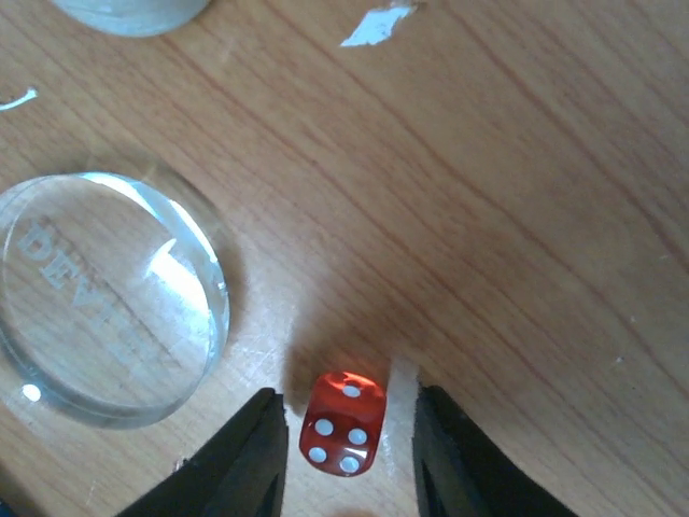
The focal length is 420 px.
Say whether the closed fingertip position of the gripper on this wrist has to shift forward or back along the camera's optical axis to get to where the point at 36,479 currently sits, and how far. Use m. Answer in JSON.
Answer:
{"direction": "forward", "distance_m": 0.027}

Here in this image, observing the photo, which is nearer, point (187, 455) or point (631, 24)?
point (631, 24)

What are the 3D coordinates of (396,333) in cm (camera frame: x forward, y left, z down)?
(9.2, -1.1, 1.6)

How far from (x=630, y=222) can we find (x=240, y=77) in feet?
0.263

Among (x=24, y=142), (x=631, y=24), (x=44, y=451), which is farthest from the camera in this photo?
(x=44, y=451)

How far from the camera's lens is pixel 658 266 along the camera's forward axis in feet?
0.261

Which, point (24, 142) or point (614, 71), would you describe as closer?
point (614, 71)

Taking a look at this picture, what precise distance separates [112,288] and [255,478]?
59mm

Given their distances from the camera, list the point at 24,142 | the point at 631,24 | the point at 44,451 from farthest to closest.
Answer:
1. the point at 44,451
2. the point at 24,142
3. the point at 631,24

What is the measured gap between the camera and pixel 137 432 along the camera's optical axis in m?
0.112

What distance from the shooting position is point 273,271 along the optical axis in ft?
0.305

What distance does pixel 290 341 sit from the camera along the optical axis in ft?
0.318

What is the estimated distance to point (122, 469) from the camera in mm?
116

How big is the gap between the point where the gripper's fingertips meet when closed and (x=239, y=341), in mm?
30

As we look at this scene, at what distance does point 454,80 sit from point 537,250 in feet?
0.119

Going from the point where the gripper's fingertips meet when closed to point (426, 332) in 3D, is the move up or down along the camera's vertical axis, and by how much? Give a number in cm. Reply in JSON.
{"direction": "up", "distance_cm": 1.8}

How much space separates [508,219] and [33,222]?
107 millimetres

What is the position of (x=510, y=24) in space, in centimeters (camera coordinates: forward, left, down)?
(7.3, -2.9, -4.1)

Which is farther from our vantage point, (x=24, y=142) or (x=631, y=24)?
(x=24, y=142)

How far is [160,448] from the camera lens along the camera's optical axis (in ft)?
0.366

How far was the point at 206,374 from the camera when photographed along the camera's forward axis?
9.9 cm

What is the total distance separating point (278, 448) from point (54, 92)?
90mm

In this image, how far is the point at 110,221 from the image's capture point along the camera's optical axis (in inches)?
3.78

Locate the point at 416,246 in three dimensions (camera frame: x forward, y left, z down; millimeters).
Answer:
(86, -14, -2)

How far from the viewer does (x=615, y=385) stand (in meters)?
0.087

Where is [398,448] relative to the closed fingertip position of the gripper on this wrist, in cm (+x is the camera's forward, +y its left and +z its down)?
(0.4, -1.2, 1.1)
